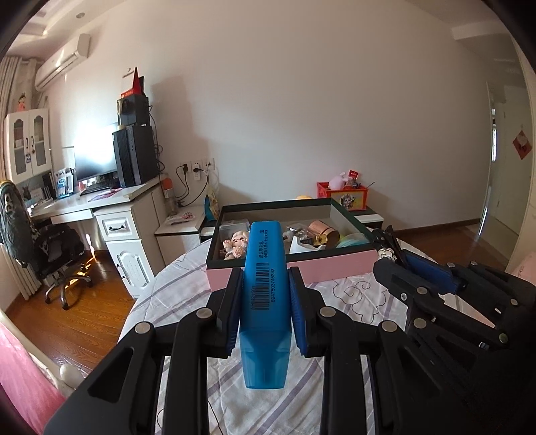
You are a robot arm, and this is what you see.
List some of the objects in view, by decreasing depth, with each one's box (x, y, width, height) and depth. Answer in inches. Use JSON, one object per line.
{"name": "red box", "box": [317, 182, 51, 29], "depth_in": 52.1}
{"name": "white desk", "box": [154, 206, 51, 59], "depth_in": 46.0}
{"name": "black computer tower", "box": [113, 125, 45, 62], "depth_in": 38.7}
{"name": "white desk", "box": [31, 177, 135, 121], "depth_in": 36.7}
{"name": "doll figurine", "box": [231, 231, 18, 20], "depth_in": 13.2}
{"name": "pink cardboard box", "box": [206, 198, 174, 93], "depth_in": 11.8}
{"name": "doll figurine", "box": [224, 246, 22, 14], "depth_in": 11.7}

